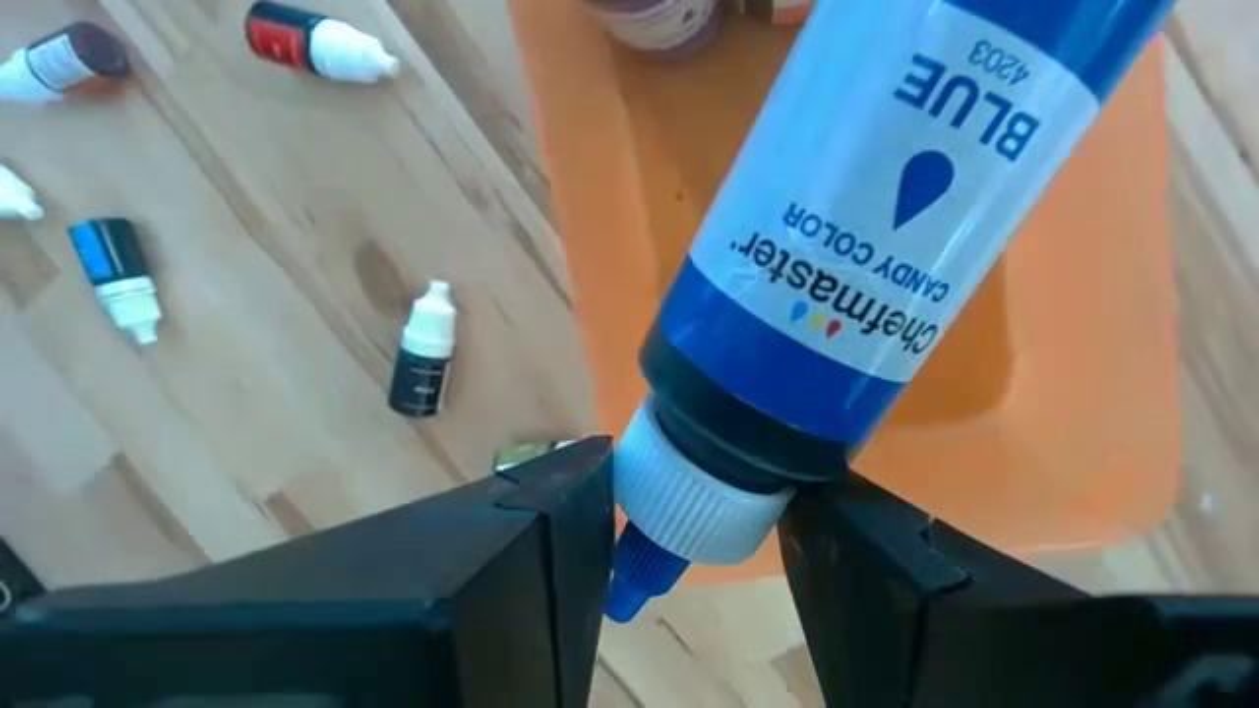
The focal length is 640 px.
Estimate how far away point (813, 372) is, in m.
0.073
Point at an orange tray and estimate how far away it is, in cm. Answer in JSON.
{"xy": [1025, 443], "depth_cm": 20.4}
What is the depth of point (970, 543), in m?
0.069
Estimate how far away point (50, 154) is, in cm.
25.1
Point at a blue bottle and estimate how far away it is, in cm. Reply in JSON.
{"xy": [937, 97], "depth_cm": 6.2}
